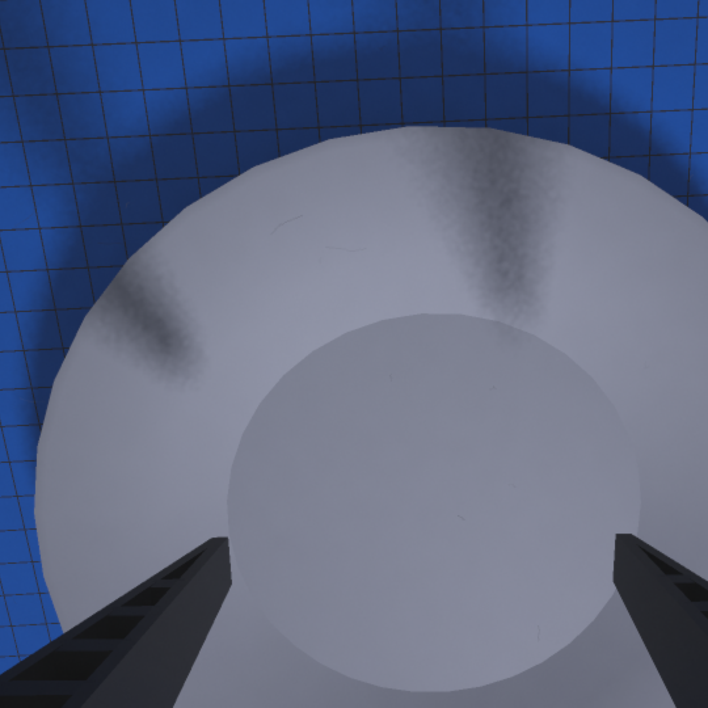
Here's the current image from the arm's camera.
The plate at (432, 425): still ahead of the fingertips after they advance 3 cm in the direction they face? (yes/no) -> Yes
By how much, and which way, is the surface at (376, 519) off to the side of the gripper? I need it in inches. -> It comes to 0.6 in to the left.
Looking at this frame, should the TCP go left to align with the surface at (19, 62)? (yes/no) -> Yes
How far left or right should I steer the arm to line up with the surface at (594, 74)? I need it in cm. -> Should be 5.2 cm to the right.
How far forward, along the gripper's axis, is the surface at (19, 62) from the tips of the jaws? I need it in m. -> I'd say 0.043 m.
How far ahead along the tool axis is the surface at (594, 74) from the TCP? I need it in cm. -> I'd say 4.7 cm.
